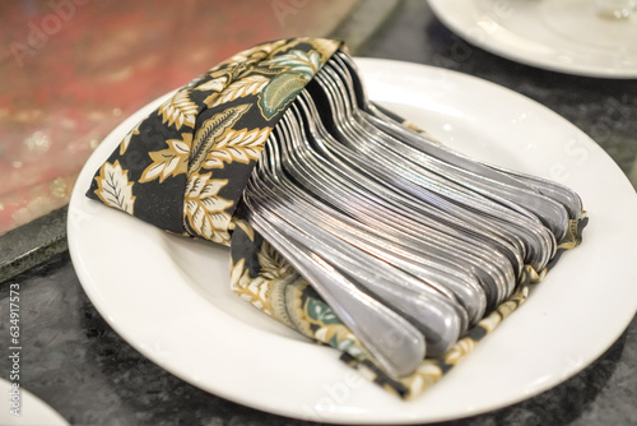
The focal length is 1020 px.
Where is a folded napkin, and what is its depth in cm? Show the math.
Position in the image: (217, 172)
Opposite edges: (159, 107), (446, 371)
Span in the image = √((446 − 159)² + (371 − 107)²) = 390 px
Real span ≈ 19.5 cm
Distance from the camera = focal length × real span / span in the image = 1020 × 19.5 / 390 = 51.0 cm
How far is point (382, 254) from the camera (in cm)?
47.4
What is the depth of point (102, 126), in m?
0.66
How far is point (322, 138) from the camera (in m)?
0.55
